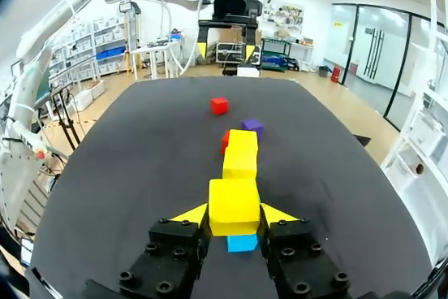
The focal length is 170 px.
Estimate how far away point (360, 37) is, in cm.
278.8
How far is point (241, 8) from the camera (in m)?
0.284
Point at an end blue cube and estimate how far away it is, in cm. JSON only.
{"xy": [245, 243], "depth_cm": 15.7}
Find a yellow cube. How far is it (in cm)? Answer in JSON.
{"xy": [234, 212], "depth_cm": 9.3}
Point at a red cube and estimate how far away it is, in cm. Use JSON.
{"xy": [220, 105], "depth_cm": 38.4}
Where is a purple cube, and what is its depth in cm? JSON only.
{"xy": [252, 124], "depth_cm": 31.8}
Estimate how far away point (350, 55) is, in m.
3.276
